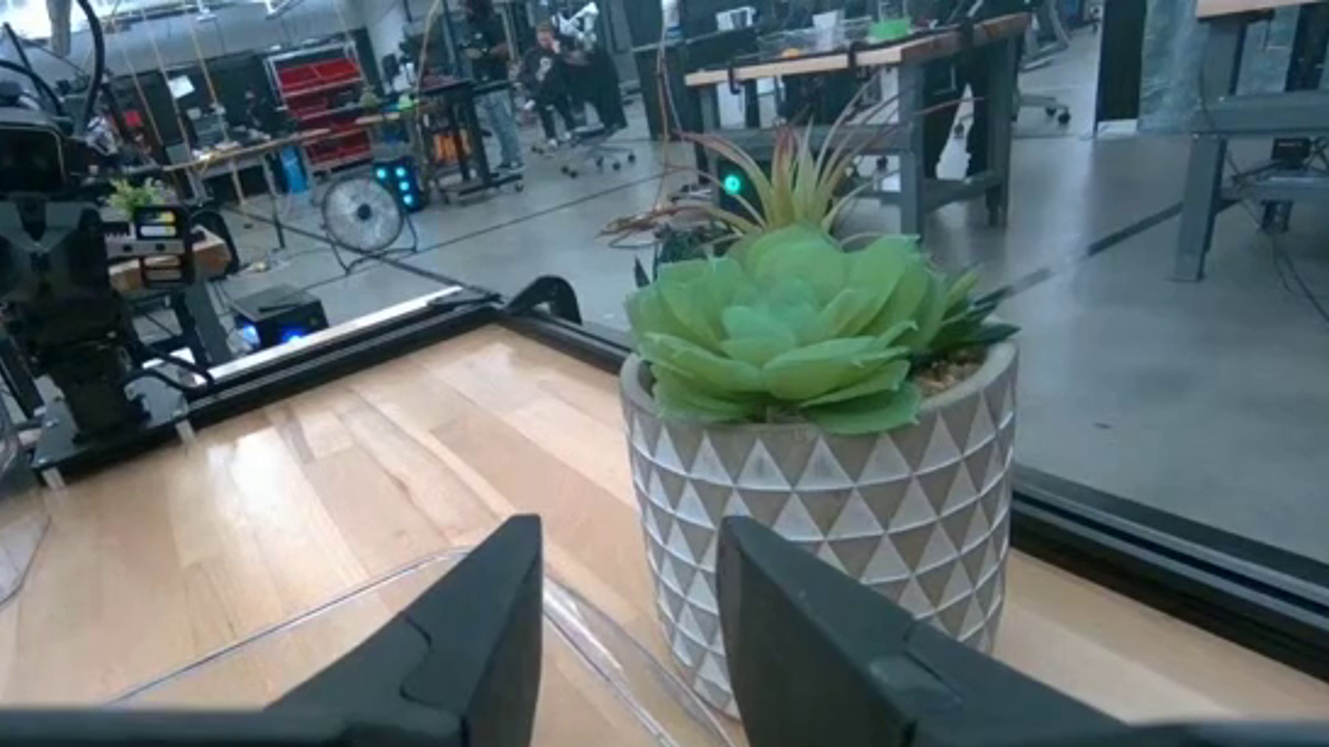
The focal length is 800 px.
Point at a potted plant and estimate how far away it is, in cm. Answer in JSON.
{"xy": [816, 375], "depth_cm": 21.0}
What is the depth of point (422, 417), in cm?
63.1
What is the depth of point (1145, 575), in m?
0.309
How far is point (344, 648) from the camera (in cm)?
38.0
